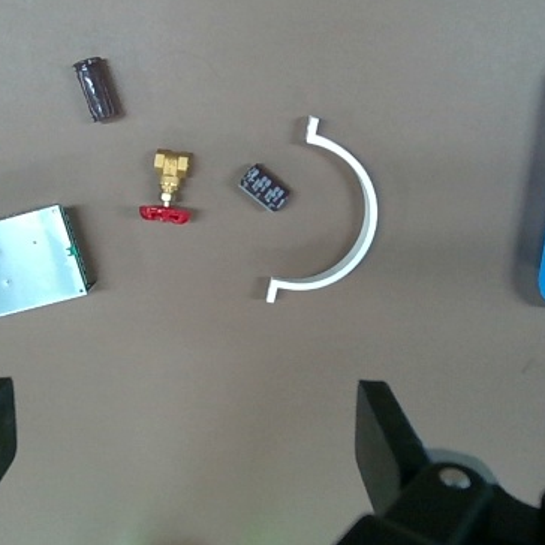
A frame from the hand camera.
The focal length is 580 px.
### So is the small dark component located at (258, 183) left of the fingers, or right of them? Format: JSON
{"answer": "right"}

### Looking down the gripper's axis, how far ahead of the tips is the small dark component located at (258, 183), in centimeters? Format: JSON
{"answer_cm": 43.0}

